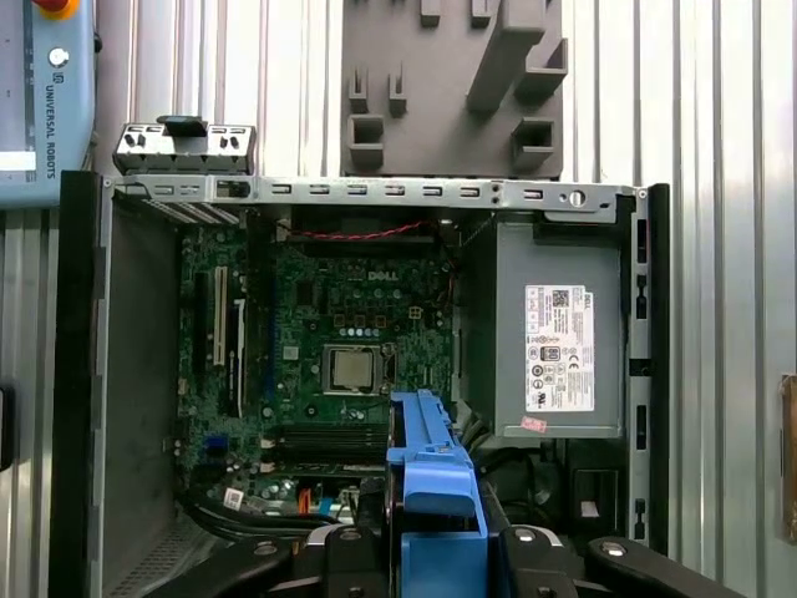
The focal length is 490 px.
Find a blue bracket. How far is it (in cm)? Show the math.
Position in the image: (443, 563)
Endpoints: (404, 499), (477, 490)
Apparent size = √((477 - 404)² + (499 - 490)²) = 74 px
Real size ≈ 1.9 cm
Depth = focal length × real size / apparent size = 490 × 1.9 / 74 = 12.6 cm
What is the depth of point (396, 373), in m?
0.438
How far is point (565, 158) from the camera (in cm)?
46.8
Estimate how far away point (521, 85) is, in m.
0.441
